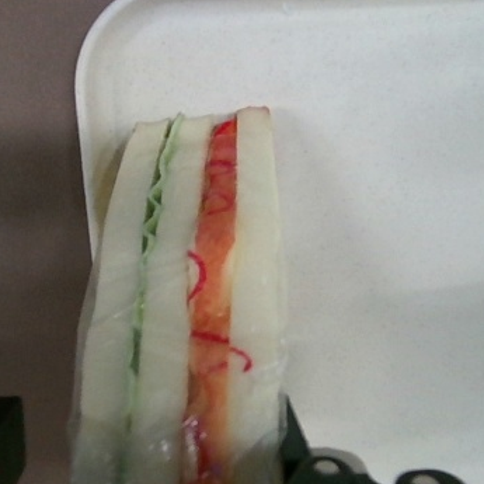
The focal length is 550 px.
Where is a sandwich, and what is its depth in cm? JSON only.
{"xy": [183, 354], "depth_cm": 12.6}
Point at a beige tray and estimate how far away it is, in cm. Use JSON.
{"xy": [435, 101], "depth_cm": 19.2}
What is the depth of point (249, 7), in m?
0.185
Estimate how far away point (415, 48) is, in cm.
18.8
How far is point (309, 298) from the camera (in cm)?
20.5
